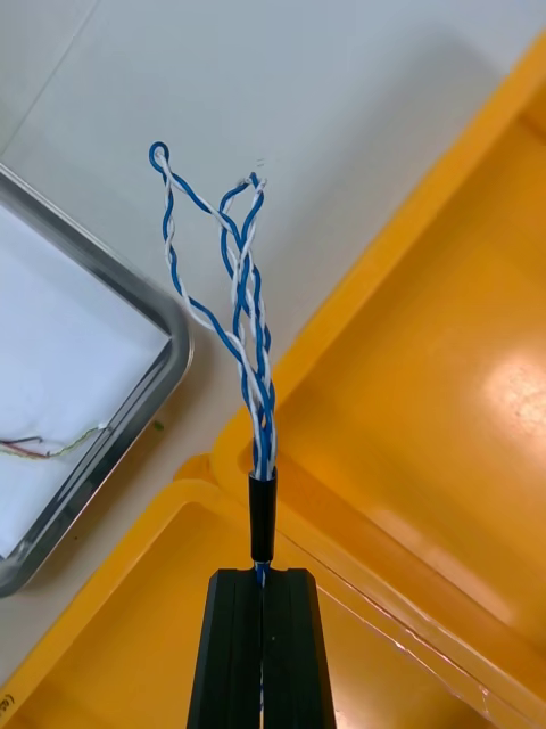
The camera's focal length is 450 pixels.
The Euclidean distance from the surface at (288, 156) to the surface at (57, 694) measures 441 millimeters.
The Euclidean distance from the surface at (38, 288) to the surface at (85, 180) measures 79 millimeters.
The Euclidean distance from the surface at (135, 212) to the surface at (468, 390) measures 254 millimeters.
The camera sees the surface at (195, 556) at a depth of 332 millimeters.
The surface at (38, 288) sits 304 millimeters from the camera.
